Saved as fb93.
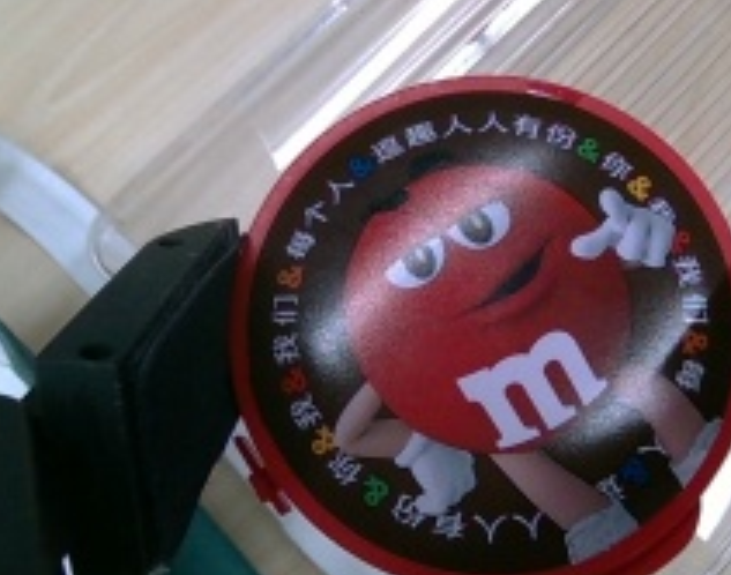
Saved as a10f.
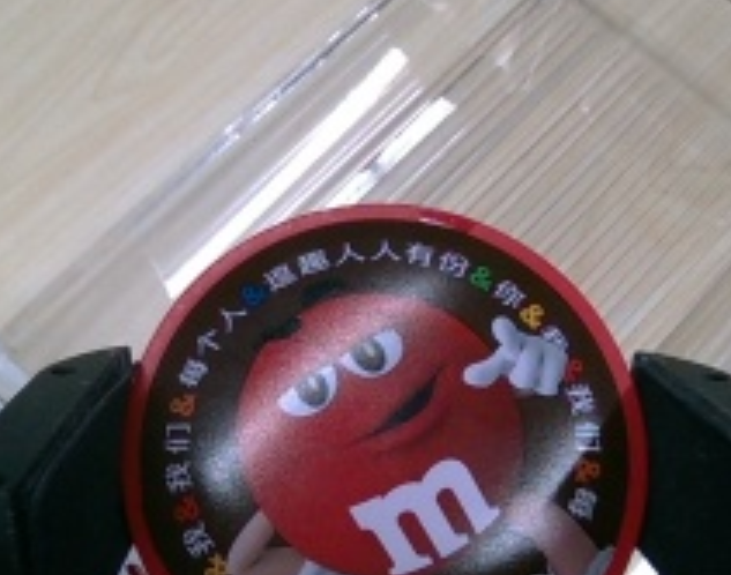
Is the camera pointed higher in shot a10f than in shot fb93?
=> yes
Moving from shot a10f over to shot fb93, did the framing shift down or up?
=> down
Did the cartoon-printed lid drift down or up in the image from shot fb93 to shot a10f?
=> down
